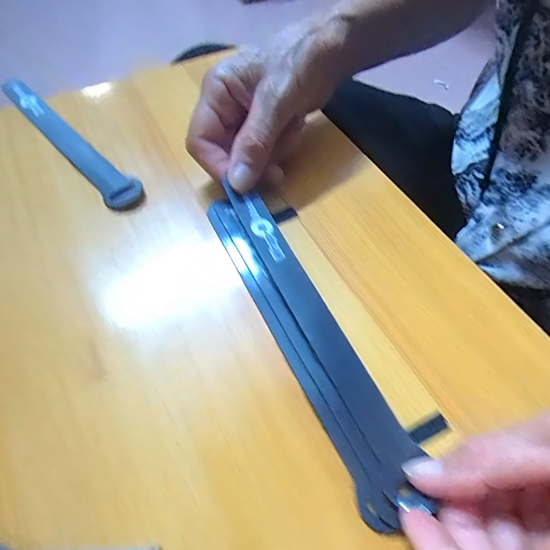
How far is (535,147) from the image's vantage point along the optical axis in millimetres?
241

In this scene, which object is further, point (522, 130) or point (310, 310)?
point (522, 130)

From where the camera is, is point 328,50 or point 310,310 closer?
point 310,310

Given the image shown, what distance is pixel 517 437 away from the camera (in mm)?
136

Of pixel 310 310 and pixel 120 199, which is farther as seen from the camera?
pixel 120 199

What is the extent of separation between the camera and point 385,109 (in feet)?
1.34

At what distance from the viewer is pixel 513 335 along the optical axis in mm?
206

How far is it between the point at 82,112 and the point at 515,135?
377 millimetres

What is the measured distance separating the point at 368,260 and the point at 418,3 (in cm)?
21.1

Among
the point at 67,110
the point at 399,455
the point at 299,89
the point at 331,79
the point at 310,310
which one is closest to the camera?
the point at 399,455

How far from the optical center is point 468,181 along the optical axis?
0.32 m

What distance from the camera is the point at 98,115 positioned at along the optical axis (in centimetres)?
40.1

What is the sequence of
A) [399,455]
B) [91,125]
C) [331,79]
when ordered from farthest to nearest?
[91,125], [331,79], [399,455]

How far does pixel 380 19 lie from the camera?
273mm

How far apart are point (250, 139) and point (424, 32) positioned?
198 mm

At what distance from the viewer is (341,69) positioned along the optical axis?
26.6 cm

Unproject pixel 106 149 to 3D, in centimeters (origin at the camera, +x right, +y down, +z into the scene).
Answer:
(-19.9, -14.8, 45.4)

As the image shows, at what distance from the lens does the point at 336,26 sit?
0.803 ft

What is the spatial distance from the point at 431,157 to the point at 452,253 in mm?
259

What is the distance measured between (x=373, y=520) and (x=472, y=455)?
0.158 ft

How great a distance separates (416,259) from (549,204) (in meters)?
0.09

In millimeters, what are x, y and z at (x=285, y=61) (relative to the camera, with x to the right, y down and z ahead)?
(6, -128, 233)

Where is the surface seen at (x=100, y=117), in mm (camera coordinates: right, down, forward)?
(-183, -165, 405)
